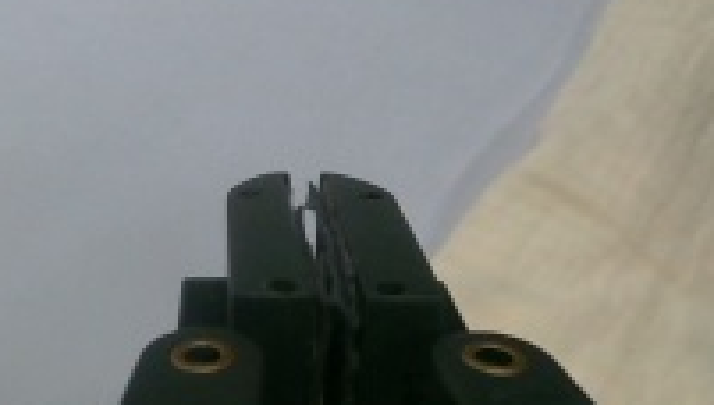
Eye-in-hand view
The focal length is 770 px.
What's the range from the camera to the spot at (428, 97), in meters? 0.225 m
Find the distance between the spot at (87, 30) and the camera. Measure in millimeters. 218 mm
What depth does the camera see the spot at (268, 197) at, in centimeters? 11.8 cm
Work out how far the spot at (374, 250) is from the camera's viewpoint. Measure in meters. 0.097 m
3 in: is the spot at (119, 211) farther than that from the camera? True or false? true
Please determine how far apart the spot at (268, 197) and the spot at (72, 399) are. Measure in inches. 2.7 in
